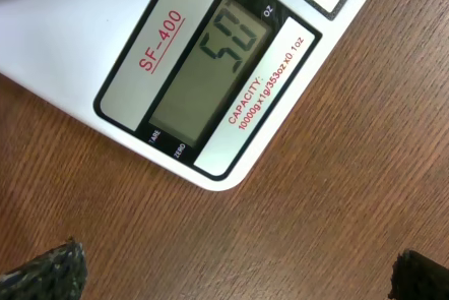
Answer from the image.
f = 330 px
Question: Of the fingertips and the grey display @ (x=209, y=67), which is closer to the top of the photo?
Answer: the grey display @ (x=209, y=67)

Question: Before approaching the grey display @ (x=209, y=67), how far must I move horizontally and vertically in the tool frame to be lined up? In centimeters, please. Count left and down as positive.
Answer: (+1.2, -4.7)

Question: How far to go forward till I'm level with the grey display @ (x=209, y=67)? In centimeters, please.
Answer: 4.8

